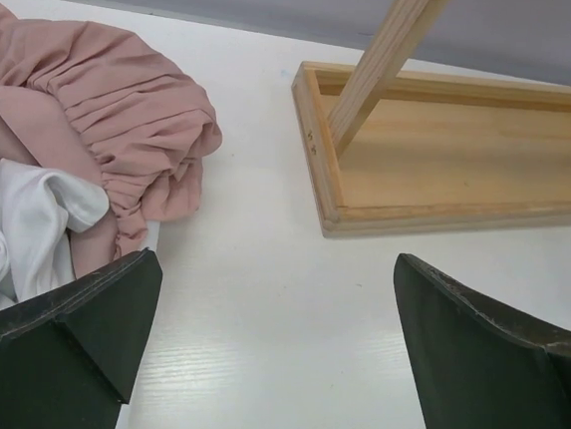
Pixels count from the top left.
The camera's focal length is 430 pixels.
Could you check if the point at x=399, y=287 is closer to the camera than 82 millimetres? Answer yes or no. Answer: No.
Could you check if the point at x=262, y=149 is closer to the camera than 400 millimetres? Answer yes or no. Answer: No.
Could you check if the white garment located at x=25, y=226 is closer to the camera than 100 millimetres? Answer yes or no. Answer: No.
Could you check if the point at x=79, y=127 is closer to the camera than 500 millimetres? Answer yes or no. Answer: Yes.
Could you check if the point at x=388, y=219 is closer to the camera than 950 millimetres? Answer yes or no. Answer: Yes.
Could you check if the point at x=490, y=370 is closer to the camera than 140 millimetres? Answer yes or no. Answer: Yes.
